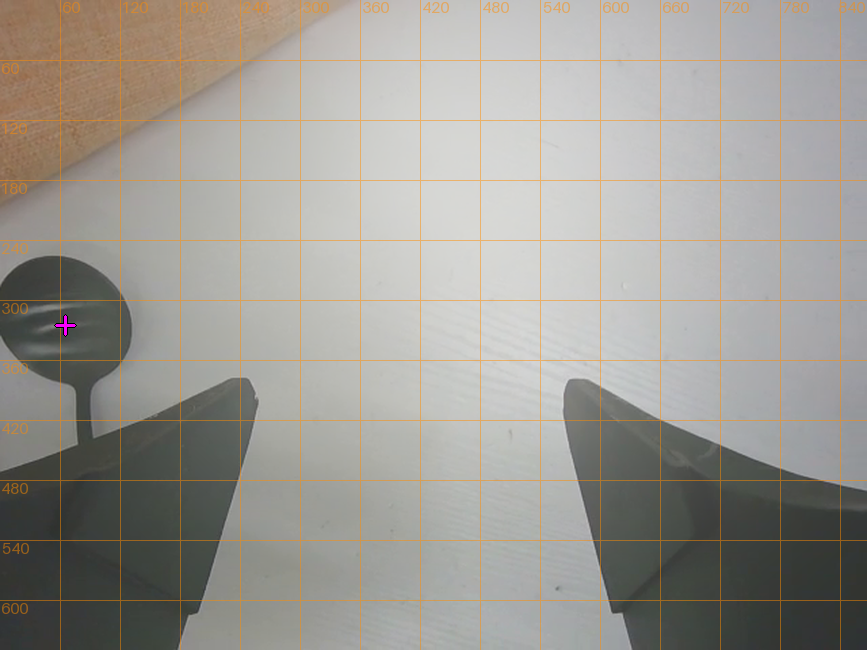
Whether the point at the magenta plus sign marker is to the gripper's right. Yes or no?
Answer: No
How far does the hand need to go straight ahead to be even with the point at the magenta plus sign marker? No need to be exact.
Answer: 5cm
